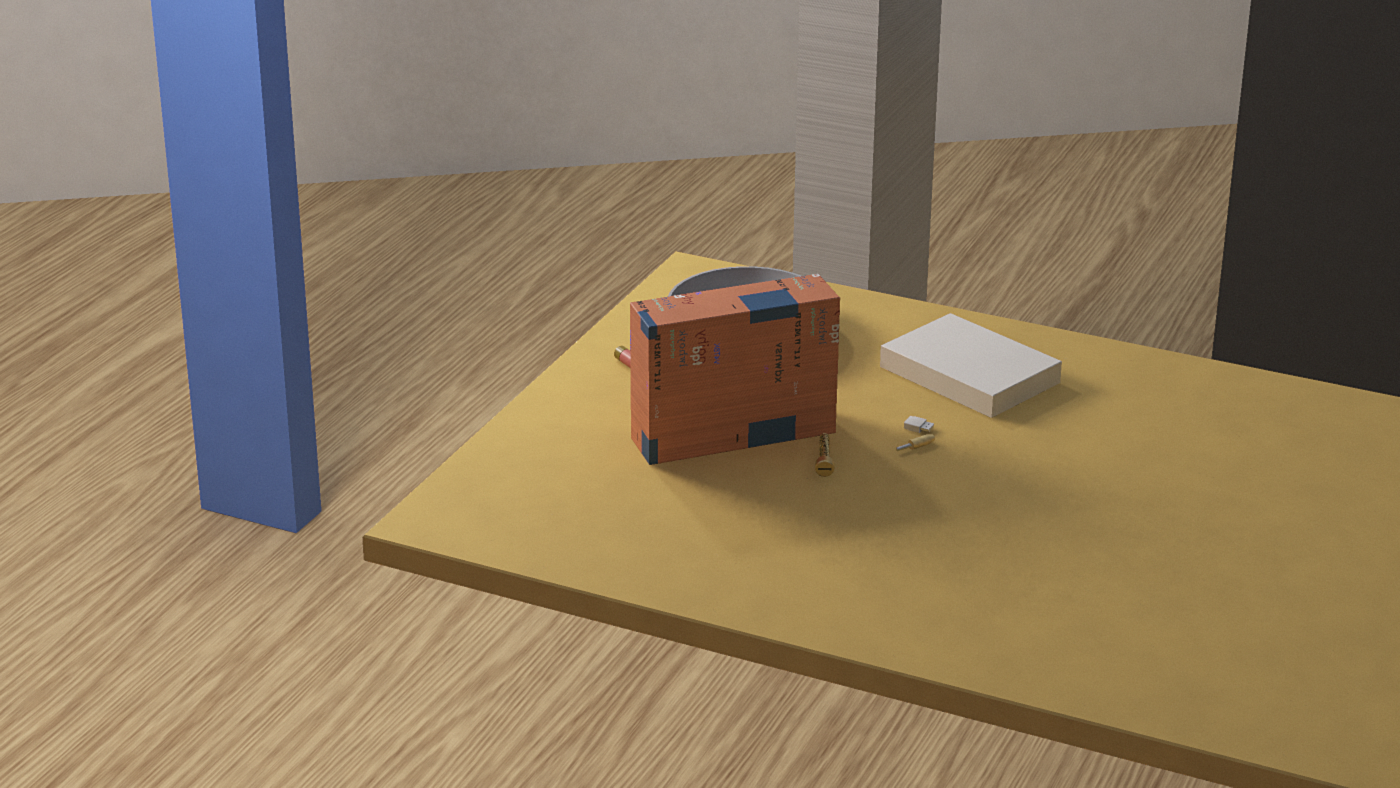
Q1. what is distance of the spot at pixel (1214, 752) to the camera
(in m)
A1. About 2.20 metres.

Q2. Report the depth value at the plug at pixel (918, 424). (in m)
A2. About 2.68 metres.

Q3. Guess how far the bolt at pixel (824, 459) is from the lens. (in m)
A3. About 2.59 metres.

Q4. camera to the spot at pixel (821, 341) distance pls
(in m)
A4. About 2.62 metres.

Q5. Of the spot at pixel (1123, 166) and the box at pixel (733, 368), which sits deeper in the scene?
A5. The spot at pixel (1123, 166).

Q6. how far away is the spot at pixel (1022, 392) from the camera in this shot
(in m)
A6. About 2.73 metres.

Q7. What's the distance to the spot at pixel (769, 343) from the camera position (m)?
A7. About 2.60 metres.

